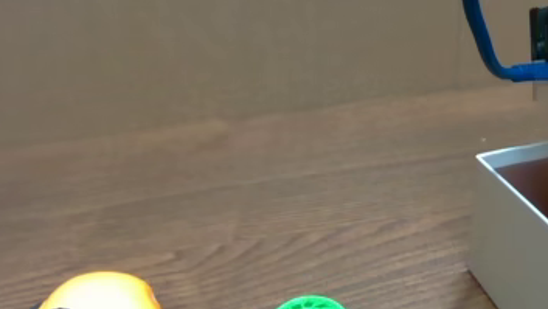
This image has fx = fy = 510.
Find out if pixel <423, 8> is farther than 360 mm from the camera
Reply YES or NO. YES
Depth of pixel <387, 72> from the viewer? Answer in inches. 23.3 in
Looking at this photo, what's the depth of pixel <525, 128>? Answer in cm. 49.3 cm
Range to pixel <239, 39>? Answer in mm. 565 mm
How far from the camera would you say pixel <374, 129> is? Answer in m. 0.535 m
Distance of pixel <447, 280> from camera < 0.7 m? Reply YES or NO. YES
